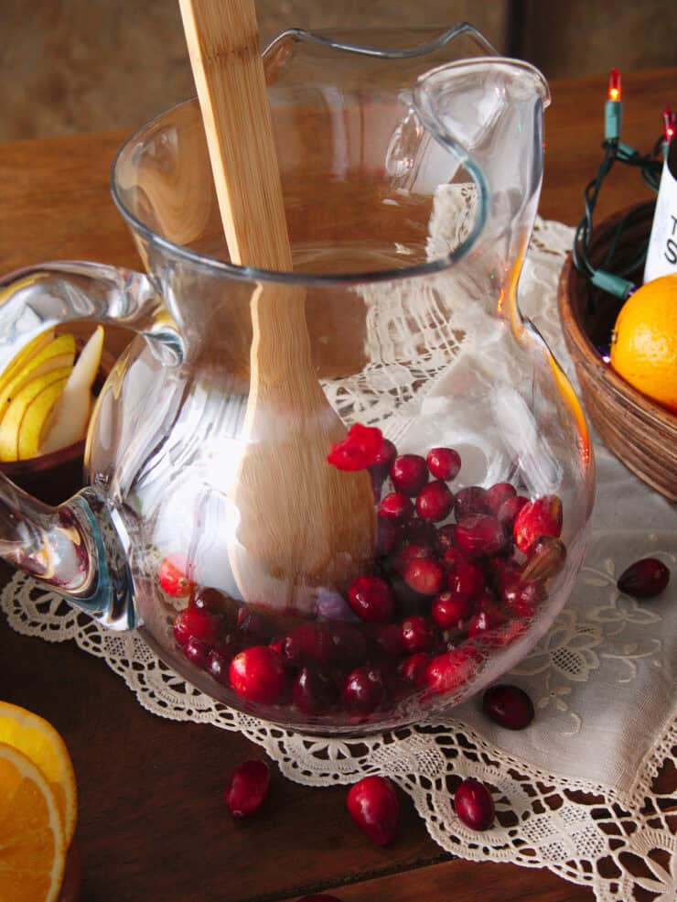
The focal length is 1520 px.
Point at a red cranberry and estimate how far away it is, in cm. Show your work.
Pixel: (375, 809)
Edges: (365, 777), (387, 844)
Size in the image = sqrt((387 - 365)^2 + (844 - 777)^2) = 71 px
Actual size ≈ 2.4 cm
Depth = focal length * actual size / size in the image = 1520 * 2.4 / 71 = 51.4 cm
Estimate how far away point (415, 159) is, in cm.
55.9
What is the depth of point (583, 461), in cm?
52.7
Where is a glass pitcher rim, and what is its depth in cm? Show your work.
Pixel: (329, 278)
Edges: (157, 245), (542, 73)
Size in the image = sqrt((542 - 157)^2 + (245 - 73)^2) = 422 px
Actual size ≈ 12.1 cm
Depth = focal length * actual size / size in the image = 1520 * 12.1 / 422 = 43.6 cm
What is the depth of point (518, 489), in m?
0.515
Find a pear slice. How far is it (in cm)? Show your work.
Pixel: (74, 399)
Edges: (55, 450), (102, 328)
Size in the image = sqrt((102 - 55)^2 + (450 - 328)^2) = 131 px
Actual size ≈ 5.3 cm
Depth = focal length * actual size / size in the image = 1520 * 5.3 / 131 = 61.5 cm
